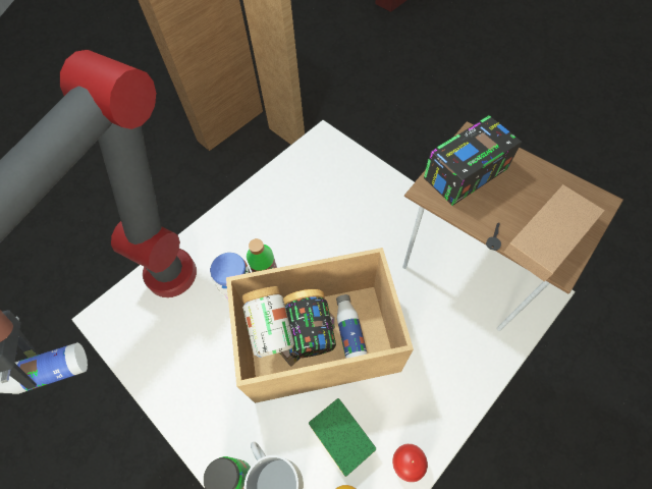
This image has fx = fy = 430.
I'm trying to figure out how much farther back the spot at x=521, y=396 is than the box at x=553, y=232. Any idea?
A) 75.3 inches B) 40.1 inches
B
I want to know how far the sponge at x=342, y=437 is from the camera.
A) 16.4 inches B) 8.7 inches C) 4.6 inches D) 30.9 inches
D
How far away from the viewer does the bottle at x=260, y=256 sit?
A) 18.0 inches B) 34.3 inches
B
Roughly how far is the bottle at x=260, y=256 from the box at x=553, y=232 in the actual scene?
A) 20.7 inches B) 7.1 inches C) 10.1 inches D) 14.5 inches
A
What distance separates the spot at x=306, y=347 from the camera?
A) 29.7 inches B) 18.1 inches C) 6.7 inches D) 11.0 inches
A
